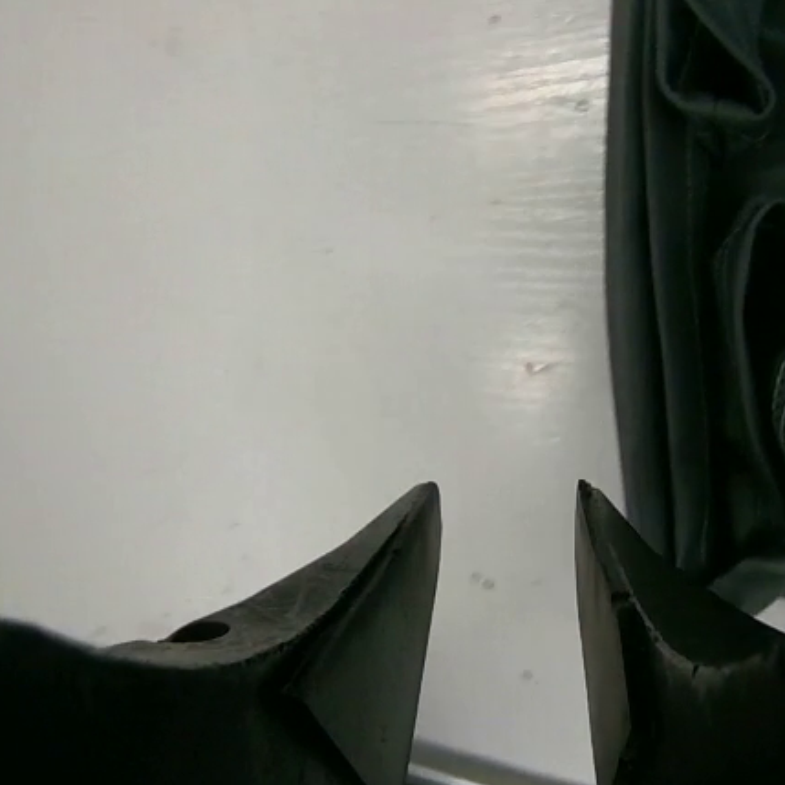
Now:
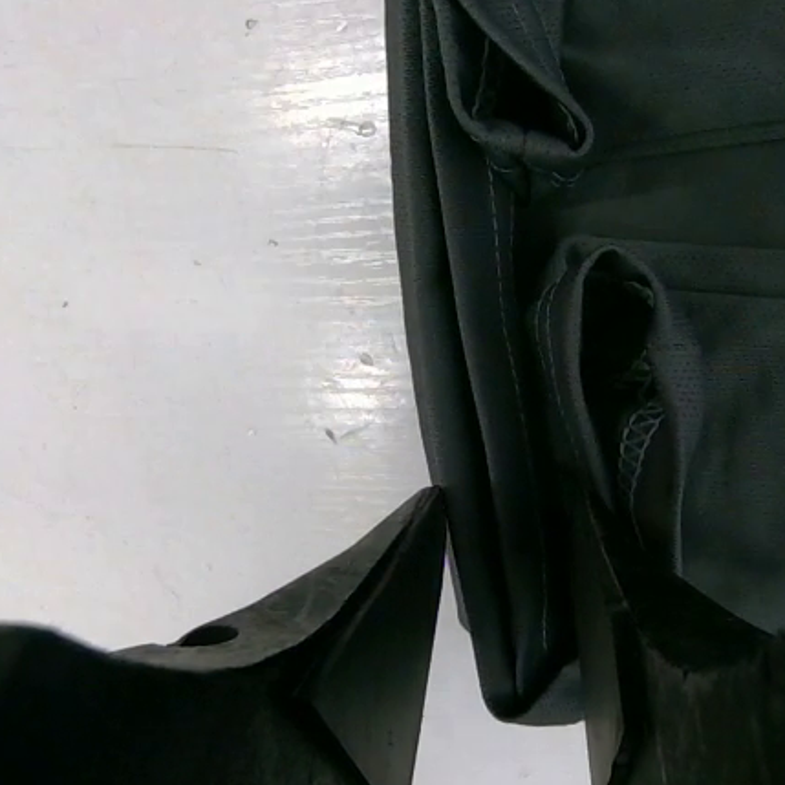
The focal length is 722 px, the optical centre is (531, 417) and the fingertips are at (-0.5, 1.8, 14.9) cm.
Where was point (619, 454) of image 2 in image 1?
[775, 384]
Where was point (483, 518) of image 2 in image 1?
[659, 437]
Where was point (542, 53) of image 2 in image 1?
[742, 31]
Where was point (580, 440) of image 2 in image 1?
[736, 367]
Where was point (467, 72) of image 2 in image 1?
[676, 50]
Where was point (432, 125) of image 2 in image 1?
[641, 99]
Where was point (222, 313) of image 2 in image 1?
[450, 261]
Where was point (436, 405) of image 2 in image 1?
[627, 337]
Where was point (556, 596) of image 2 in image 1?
[715, 507]
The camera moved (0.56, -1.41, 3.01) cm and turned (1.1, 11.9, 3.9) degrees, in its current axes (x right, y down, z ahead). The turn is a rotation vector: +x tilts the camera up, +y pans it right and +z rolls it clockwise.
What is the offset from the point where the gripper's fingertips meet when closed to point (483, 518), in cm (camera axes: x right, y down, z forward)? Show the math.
Match in image 1: (659, 437)
Lens distortion: small
Without the rotation = (659, 437) rotated by (-1.1, -11.9, -3.9) degrees = (509, 447)
Disparity in y = 447 - 518 = -71 px
Pixels from centre = 447 - 417 = 30 px
Depth = (focal length × move down - pixels from centre × move ahead) / disparity = (722 × (-1.41) - 30 × 3.01) / (-71) = (-1018.02 - 90.3) / (-71) = -1108.32 / (-71) = 15.6 cm
Right of the camera = (x - centre x) × depth / focal length = (483 - 531) × 15.6 / 722 = -1.0 cm
Down from the camera = (y - centre y) × depth / focal length = (518 - 417) × 15.6 / 722 = 2.2 cm
Offset = (right, down, depth) - fingertips = (-1.0, 2.2, 15.6) - (-0.5, 1.8, 14.9) = (-0.5, 0.4, 0.7) cm
If I closed now, would that point be between the fingertips? yes
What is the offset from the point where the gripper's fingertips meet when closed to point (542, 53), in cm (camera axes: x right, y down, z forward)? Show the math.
Match in image 1: (742, 31)
Lens distortion: small, but there's too little parallax to triangulate reliably
Depth by eye ≈ 14.1 cm
Right of the camera = (x - centre x) × depth / focal length = (542 - 531) × 14.1 / 722 = 0.2 cm
Down from the camera = (y - centre y) × depth / focal length = (53 - 417) × 14.1 / 722 = -7.1 cm
Offset = (right, down, depth) - fingertips = (0.2, -7.1, 14.1) - (-0.5, 1.8, 14.9) = (0.7, -8.9, -0.8) cm
If I closed now, would that point be between the fingertips? no
